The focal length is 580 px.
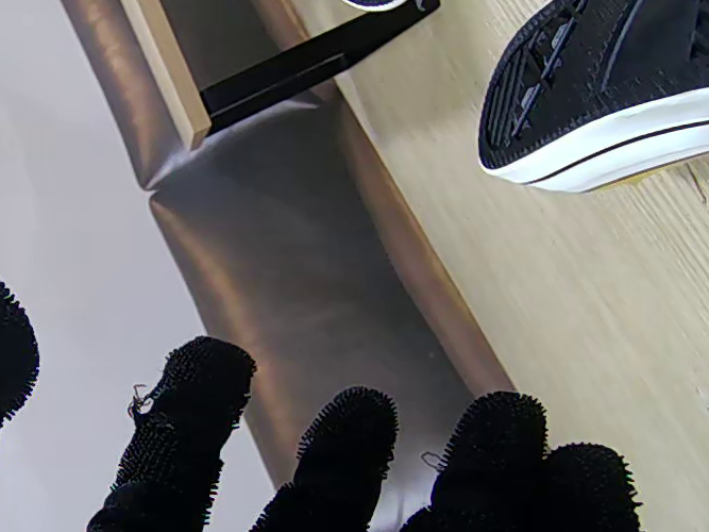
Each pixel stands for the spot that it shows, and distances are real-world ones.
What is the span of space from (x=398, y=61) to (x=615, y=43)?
0.291 m

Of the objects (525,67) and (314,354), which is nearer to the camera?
(525,67)

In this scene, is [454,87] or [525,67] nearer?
[525,67]

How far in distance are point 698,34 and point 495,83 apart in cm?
10.7

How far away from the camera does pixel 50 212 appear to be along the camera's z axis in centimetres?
51.6

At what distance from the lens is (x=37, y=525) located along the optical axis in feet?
1.389

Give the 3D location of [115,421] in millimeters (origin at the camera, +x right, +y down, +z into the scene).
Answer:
(-206, 135, 467)

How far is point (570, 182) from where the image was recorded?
0.226 m

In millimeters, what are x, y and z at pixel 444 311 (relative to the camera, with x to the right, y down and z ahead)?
(72, 40, 523)

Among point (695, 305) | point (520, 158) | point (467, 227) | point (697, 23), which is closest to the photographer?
point (697, 23)

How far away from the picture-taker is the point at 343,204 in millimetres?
548

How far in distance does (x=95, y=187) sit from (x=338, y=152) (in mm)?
232

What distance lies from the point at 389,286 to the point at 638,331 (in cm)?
23.6

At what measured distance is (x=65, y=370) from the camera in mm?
474

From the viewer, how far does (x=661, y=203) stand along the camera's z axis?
281mm

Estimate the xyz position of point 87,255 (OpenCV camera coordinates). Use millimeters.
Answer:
(-246, -12, 507)

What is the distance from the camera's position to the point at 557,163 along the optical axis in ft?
0.697

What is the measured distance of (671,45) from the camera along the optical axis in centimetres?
16.0

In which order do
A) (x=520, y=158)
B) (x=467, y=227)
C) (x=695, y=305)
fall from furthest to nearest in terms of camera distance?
1. (x=467, y=227)
2. (x=695, y=305)
3. (x=520, y=158)

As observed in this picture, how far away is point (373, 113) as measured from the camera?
1.748 feet

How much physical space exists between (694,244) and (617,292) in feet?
0.202

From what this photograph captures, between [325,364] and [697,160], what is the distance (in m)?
0.315

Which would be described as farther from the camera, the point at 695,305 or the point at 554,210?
the point at 554,210
